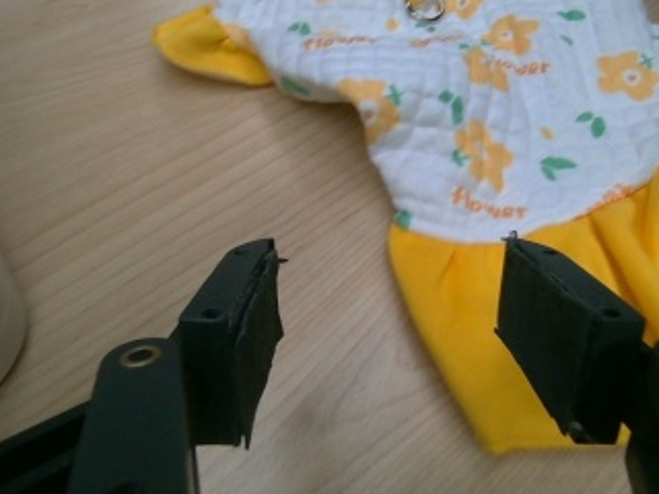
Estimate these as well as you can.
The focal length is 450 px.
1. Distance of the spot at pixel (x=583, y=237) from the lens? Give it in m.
The depth is 0.165 m.
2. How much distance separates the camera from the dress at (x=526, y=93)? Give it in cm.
Depth: 20.1 cm.
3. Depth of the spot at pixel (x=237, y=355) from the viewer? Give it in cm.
Close to 7.3 cm.
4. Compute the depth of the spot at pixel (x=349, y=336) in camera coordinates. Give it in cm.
The camera is 15.3 cm from the spot at pixel (x=349, y=336).
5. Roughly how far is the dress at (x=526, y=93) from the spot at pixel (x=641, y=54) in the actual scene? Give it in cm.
That's roughly 6.2 cm.
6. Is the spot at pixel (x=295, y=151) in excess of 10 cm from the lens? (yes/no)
Yes
